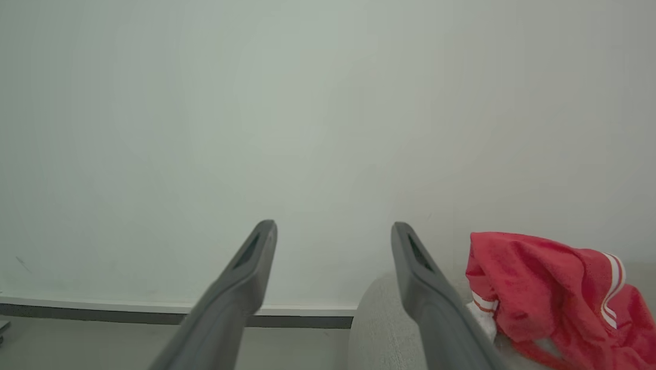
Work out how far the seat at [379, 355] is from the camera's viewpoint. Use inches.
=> roughly 13.3 inches
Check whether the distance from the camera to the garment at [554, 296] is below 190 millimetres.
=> no
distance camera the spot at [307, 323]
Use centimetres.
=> roughly 78.1 centimetres
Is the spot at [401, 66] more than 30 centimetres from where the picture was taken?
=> yes
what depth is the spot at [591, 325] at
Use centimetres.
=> roughly 22.3 centimetres
